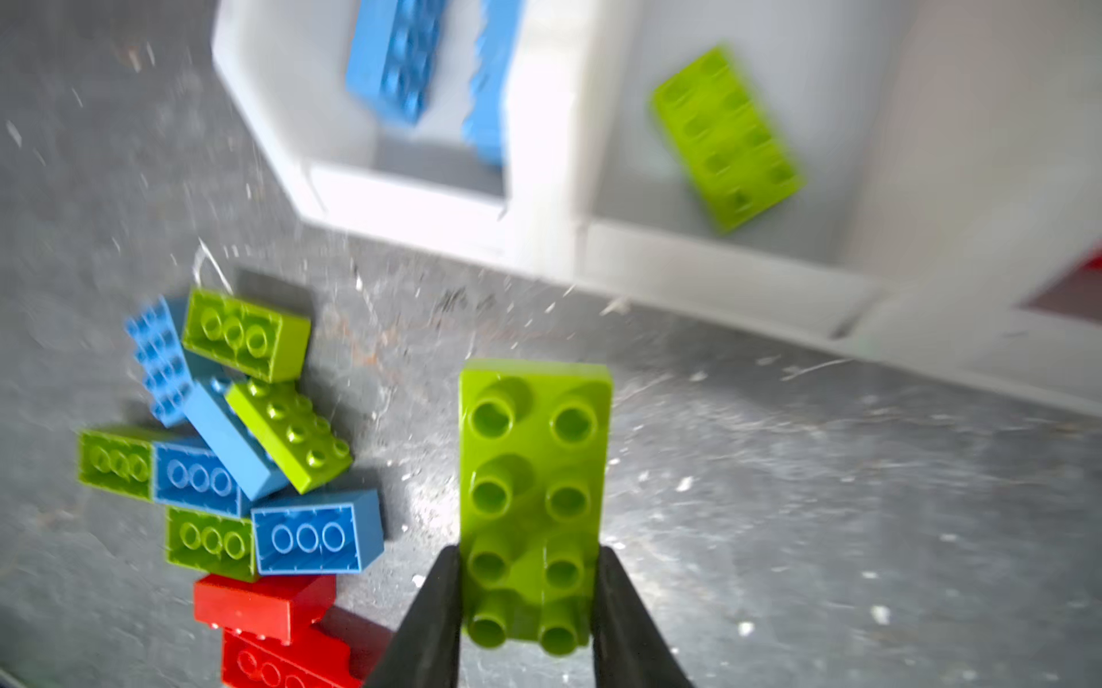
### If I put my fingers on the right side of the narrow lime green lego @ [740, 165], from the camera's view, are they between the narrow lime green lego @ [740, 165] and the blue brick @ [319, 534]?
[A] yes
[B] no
B

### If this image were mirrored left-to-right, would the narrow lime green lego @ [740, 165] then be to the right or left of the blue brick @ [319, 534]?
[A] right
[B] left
B

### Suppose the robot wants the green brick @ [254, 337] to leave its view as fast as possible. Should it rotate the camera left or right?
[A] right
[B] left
A

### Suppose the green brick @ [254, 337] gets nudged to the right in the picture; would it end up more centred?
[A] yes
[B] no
A

